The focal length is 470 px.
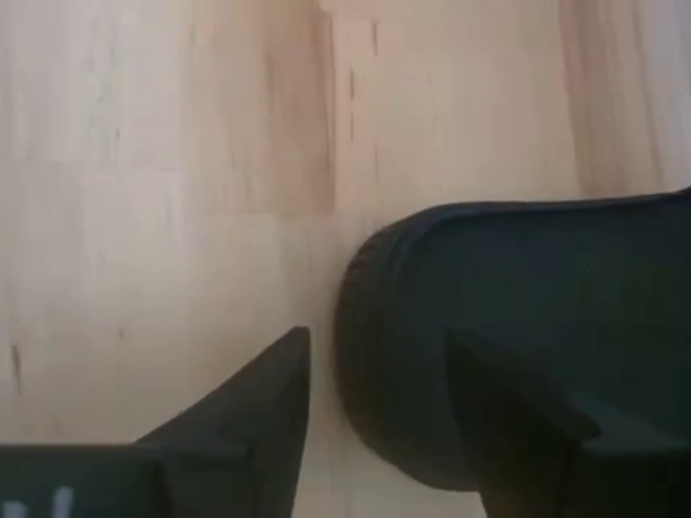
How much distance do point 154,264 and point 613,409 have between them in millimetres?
109

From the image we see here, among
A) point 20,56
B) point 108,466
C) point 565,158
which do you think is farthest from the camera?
point 565,158

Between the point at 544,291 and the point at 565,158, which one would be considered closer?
the point at 544,291

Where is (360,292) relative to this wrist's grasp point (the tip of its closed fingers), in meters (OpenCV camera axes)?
(-0.005, -0.009, 0.026)

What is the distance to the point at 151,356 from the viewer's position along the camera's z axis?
0.395ft

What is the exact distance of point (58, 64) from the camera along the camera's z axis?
4.90 inches

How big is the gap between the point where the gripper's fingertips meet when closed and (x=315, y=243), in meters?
0.045

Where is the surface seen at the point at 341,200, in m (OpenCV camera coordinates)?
(-0.001, -0.018, 0.148)

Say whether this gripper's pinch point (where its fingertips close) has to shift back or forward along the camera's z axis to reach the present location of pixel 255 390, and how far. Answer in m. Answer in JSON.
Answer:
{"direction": "back", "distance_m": 0.038}

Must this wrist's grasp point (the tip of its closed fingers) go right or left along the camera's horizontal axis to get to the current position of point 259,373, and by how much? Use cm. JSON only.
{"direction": "left", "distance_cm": 2.4}

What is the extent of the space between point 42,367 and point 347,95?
0.118 metres

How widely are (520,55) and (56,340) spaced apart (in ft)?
0.622

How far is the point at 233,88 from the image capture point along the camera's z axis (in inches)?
5.56

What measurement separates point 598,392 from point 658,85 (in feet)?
0.495

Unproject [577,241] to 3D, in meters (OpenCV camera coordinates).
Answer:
(0.083, -0.006, 0.166)

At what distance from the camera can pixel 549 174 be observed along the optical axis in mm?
182

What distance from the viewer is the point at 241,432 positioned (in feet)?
0.195

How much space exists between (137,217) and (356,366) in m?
0.073

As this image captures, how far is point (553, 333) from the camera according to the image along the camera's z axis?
0.158m

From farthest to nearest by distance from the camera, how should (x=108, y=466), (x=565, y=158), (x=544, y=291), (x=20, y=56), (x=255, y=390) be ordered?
(x=565, y=158) > (x=544, y=291) > (x=20, y=56) > (x=255, y=390) > (x=108, y=466)

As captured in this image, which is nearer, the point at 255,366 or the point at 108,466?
the point at 108,466

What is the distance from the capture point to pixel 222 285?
0.427 feet

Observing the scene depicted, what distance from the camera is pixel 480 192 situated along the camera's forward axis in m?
0.168

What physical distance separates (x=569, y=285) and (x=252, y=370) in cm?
12.6

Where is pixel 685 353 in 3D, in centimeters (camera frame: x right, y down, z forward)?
(13.1, 3.6, 17.8)

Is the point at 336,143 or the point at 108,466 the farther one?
the point at 336,143

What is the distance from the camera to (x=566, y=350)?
160 mm
